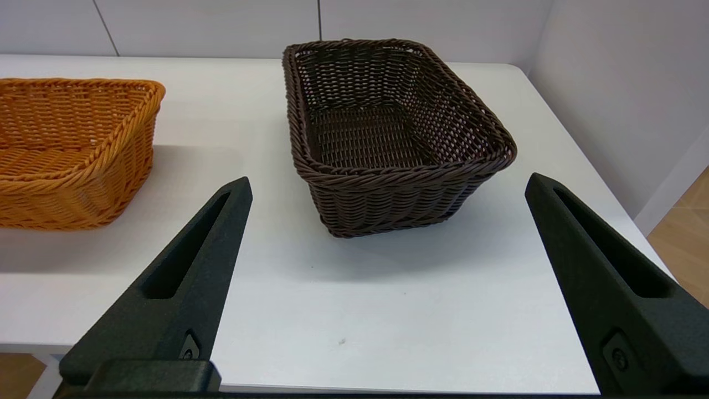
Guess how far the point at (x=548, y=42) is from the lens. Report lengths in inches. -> Around 27.0 inches.
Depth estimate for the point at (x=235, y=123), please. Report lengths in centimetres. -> Depth: 55.0 centimetres.
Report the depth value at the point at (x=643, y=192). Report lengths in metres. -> I'd estimate 0.453 metres.
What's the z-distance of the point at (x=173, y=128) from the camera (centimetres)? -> Roughly 54.0 centimetres from the viewpoint.
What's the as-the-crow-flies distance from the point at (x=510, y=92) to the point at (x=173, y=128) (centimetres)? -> Close to 58.1 centimetres.
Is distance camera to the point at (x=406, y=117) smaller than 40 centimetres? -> Nope.
